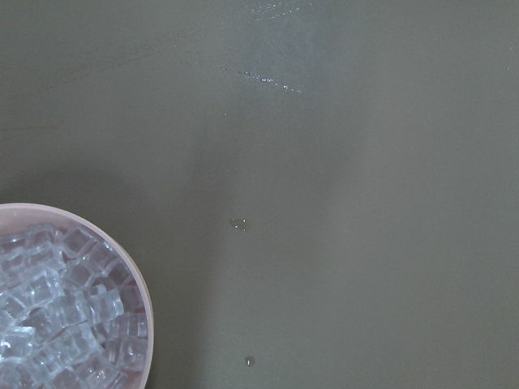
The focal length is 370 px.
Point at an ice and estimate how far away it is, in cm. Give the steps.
Position in the image: (107, 307)
Edge pixels: (90, 311), (121, 302)
Span in pixels = √((121 - 90)² + (311 - 302)²) = 32 px
True span ≈ 2.5 cm
Depth = focal length × true span / span in pixels = 370 × 2.5 / 32 = 28.9 cm
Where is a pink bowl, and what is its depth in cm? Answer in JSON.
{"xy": [17, 215], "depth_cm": 29.6}
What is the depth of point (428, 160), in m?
0.399
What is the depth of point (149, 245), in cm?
37.3
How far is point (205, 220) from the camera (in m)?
0.379
